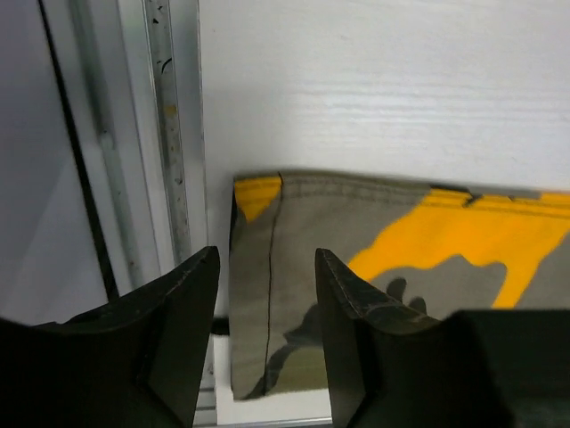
Find the depth of the point at (215, 215). [centimeters] Round it. Just the number.
=> 16
Find the depth of the point at (116, 60). [centimeters] Round it. Just the number.
=> 13
Find the depth of the point at (270, 217). [centimeters] Round it. Just the number.
=> 16
Find the depth of the point at (337, 259). [centimeters] Round it. Just the number.
=> 13
Find the depth of the point at (527, 226). [centimeters] Round it. Just the number.
=> 19
